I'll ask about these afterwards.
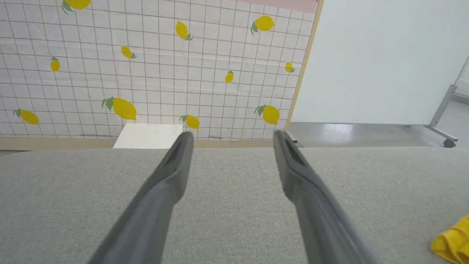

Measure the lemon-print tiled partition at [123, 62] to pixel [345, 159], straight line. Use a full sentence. Measured in 3D, the distance from the lemon-print tiled partition at [123, 62] to pixel [345, 159] is 71.8 centimeters.
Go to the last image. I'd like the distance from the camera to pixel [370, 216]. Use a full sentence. Looking through the camera, pixel [370, 216] is about 26.9 centimeters away.
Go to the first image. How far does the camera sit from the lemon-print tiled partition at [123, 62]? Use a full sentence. The picture puts the lemon-print tiled partition at [123, 62] at a depth of 68.9 centimeters.
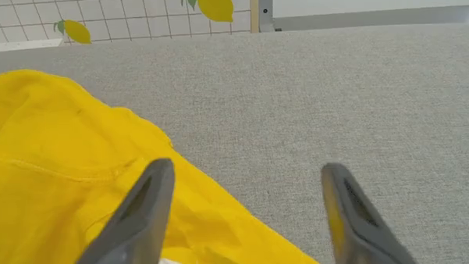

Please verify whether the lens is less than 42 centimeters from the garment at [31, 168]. yes
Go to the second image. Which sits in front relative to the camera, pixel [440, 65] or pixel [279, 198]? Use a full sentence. From the camera's viewpoint, the closer of pixel [440, 65] and pixel [279, 198] is pixel [279, 198].
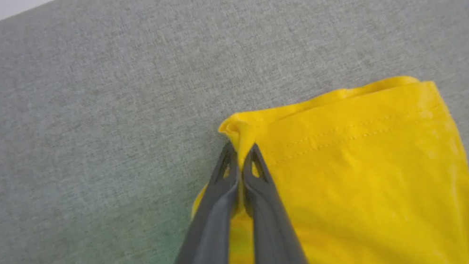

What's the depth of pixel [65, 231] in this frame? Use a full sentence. As far as I can tell, pixel [65, 231] is 9.6 centimeters from the camera.
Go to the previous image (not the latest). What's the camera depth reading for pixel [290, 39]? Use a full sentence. Looking through the camera, pixel [290, 39] is about 41.4 centimeters away.
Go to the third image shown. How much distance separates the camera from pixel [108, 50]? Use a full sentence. The picture puts pixel [108, 50] at a depth of 10.7 centimeters.
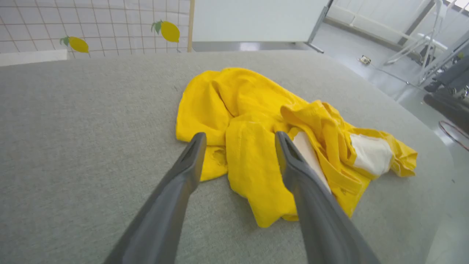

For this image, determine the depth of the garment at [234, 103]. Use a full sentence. The distance between the lens and the garment at [234, 103] is 22.9 centimeters.
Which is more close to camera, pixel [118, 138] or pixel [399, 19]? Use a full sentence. Of pixel [118, 138] and pixel [399, 19], the one in front from the camera's view is pixel [118, 138].
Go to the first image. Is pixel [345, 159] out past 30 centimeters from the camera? yes
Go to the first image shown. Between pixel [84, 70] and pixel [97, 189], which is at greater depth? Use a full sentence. Depth comparison of pixel [84, 70] and pixel [97, 189]: the farther is pixel [84, 70].
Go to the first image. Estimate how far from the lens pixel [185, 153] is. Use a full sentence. The distance from the camera to pixel [185, 153] is 9.3 centimeters.
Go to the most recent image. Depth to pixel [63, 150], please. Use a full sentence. Seen from the camera, pixel [63, 150] lies at a depth of 15.8 centimeters.
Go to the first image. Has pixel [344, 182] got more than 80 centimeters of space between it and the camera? no
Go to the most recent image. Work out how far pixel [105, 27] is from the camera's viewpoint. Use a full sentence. The distance between the lens and pixel [105, 27] is 64.1 centimeters.
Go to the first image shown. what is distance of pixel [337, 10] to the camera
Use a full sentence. Measured from the camera, pixel [337, 10] is 91.7 centimeters away.
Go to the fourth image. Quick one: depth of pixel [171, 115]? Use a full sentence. The camera is separated from pixel [171, 115] by 22.3 centimeters.
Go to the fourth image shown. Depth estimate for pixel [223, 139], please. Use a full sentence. The distance between the lens and pixel [223, 139] is 19.6 centimeters.
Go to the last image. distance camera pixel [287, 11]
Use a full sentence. Pixel [287, 11] has a depth from the camera of 125.7 centimeters.
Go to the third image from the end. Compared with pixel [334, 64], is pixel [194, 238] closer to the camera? yes
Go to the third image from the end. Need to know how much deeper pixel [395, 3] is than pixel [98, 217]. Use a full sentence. The camera's distance to pixel [395, 3] is greater than its distance to pixel [98, 217] by 93.9 centimeters.
